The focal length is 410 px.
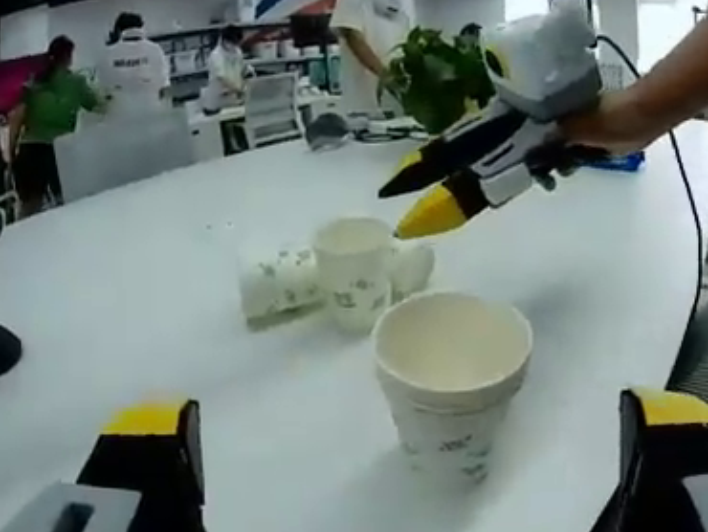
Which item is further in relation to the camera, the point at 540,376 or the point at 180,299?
the point at 180,299

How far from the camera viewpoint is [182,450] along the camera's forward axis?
87mm

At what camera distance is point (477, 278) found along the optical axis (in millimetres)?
411

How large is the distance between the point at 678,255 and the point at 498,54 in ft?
1.16

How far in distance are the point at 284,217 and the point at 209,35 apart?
502.5 centimetres

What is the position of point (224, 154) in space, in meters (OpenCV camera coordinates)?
(-0.982, -0.803, 2.843)

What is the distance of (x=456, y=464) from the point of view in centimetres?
18.9

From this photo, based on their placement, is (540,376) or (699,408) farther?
(540,376)

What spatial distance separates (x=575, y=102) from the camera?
0.743ft

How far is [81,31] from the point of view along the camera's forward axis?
331.2 cm

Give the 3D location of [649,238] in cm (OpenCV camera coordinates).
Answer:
(38.0, -2.4, 42.3)

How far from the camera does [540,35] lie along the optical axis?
0.21m

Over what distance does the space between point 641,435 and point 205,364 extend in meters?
0.33

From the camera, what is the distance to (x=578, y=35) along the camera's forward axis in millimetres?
198

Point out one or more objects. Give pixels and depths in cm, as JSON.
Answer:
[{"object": "upright cup", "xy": [356, 270], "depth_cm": 31.9}]

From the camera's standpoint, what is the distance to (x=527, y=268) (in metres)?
0.41

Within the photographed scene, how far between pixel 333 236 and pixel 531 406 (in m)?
0.21

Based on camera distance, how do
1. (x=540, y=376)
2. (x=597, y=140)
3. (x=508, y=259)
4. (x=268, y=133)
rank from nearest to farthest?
(x=597, y=140)
(x=540, y=376)
(x=508, y=259)
(x=268, y=133)
